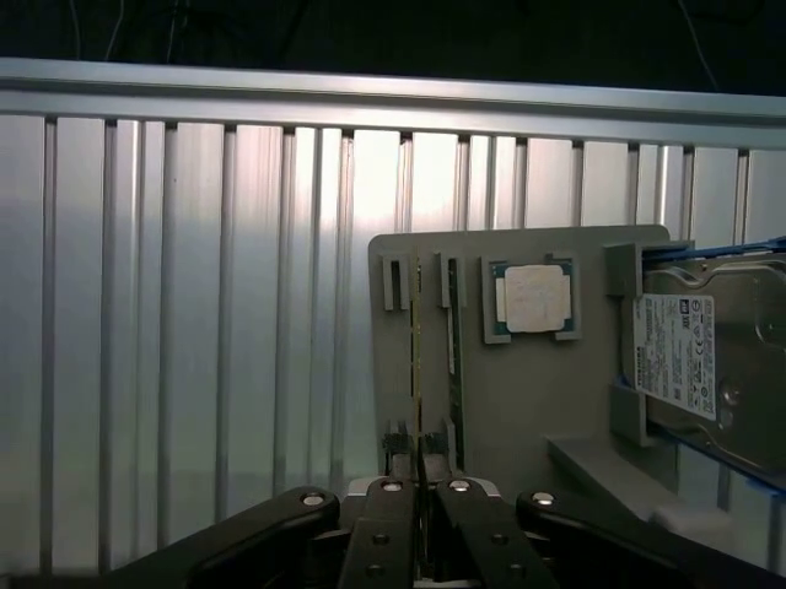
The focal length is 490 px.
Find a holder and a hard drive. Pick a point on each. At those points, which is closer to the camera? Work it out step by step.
Holder: pixel (517, 404), depth ≈ 32.5 cm
Hard drive: pixel (705, 367), depth ≈ 23.5 cm
Compare the depths: 23.5 < 32.5
Closer: hard drive
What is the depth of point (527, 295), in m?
0.310
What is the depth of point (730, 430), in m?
0.223
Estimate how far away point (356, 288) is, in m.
0.329
